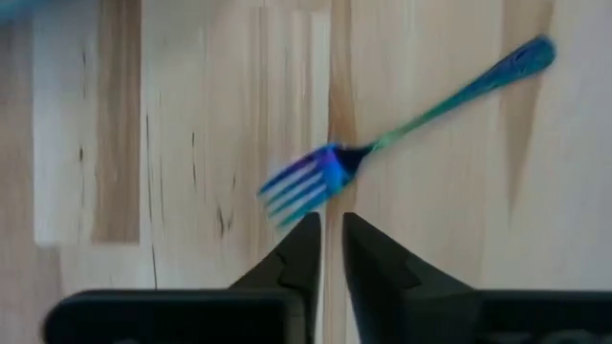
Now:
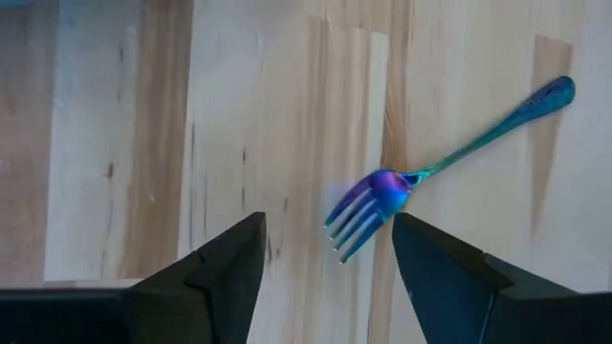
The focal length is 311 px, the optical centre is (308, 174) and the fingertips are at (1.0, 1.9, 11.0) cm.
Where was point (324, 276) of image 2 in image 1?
[275, 242]
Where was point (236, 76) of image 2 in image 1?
[183, 69]
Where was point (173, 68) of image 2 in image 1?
[127, 66]
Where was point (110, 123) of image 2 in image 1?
[78, 117]
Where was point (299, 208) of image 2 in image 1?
[247, 185]
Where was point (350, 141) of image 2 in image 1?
[295, 119]
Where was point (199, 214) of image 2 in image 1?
[156, 192]
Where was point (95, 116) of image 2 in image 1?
[66, 111]
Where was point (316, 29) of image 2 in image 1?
[256, 15]
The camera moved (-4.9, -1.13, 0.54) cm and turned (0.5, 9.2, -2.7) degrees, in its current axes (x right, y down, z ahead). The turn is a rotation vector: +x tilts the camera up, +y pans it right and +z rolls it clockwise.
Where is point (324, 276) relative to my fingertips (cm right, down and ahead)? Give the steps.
Same point in image 1: (275, 242)
Lens distortion: small
With the camera's turn undone = (275, 242) rotated by (-0.5, -9.2, 2.7) degrees = (220, 244)
Parallax in x = 220 - 324 = -104 px
Pixels from centre = 220 - 308 = -88 px
Depth = (focal length * move right - pixels from centre * move ahead) / parallax = (311 * (-4.9) - (-88) * 0.54) / (-104) = (-1523.9 - (-47.52)) / (-104) = -1476.38 / (-104) = 14.2 cm
Right of the camera = (x - centre x) * depth / focal length = (324 - 308) * 14.2 / 311 = 0.7 cm
Down from the camera = (y - centre y) * depth / focal length = (276 - 174) * 14.2 / 311 = 4.7 cm
Offset = (right, down, depth) - fingertips = (0.7, 4.7, 14.2) - (1.0, 1.9, 11.0) = (-0.3, 2.8, 3.2) cm
Between the fingers? no
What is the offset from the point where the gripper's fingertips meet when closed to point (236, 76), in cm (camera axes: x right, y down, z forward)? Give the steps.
Same point in image 1: (183, 69)
Lens distortion: small
With the camera's turn undone = (183, 69) rotated by (-0.5, -9.2, 2.7) degrees = (127, 56)
Parallax in x = 127 - 236 = -109 px
Pixels from centre = 127 - 308 = -181 px
Depth = (focal length * move right - pixels from centre * move ahead) / parallax = (311 * (-4.9) - (-181) * 0.54) / (-109) = (-1523.9 - (-97.74)) / (-109) = -1426.16 / (-109) = 13.1 cm
Right of the camera = (x - centre x) * depth / focal length = (236 - 308) * 13.1 / 311 = -3.0 cm
Down from the camera = (y - centre y) * depth / focal length = (76 - 174) * 13.1 / 311 = -4.1 cm
Offset = (right, down, depth) - fingertips = (-3.0, -4.1, 13.1) - (1.0, 1.9, 11.0) = (-4.0, -6.0, 2.1) cm
Between the fingers? no
